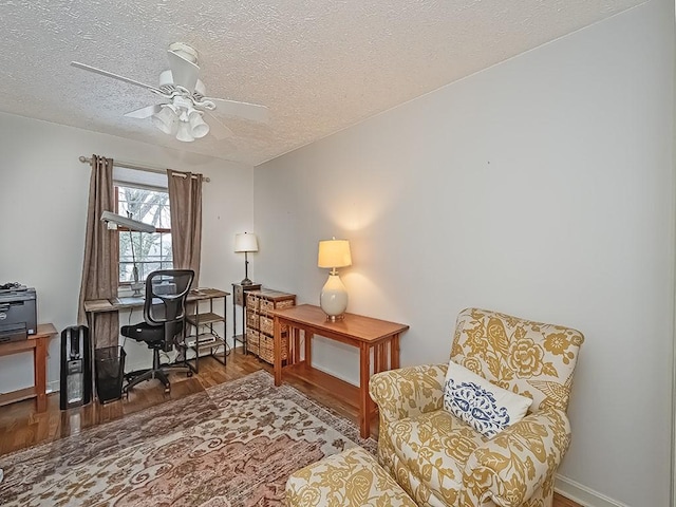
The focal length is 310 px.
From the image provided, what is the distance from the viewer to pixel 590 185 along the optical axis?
1.62 meters

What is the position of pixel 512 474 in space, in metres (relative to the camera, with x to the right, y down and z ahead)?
(0.60, 0.75, 1.06)

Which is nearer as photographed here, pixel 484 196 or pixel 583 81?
pixel 583 81

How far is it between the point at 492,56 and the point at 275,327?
2697mm

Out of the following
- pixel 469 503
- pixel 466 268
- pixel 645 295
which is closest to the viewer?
pixel 469 503

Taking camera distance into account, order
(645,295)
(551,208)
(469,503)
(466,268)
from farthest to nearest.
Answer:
1. (466,268)
2. (551,208)
3. (645,295)
4. (469,503)

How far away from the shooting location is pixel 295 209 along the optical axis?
3621 mm

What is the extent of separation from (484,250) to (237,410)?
2259 millimetres

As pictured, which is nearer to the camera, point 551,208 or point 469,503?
point 469,503

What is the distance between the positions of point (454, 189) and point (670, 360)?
1.40 metres

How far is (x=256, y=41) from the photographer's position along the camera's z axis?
1719 mm

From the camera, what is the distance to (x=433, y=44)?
1.75 m

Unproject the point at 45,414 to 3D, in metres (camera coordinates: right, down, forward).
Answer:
(-2.34, 1.29, 2.48)

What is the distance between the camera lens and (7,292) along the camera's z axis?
8.07 ft

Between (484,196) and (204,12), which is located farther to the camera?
(484,196)

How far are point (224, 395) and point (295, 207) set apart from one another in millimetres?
2063

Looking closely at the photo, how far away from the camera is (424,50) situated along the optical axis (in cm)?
180

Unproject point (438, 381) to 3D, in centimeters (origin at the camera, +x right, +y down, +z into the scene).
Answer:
(58, 74, 179)

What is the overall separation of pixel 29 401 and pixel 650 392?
437 centimetres

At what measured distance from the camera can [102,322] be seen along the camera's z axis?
3.02 metres

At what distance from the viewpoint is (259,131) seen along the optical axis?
305cm

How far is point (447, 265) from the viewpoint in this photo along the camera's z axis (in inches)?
88.1

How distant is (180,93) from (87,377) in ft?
8.25
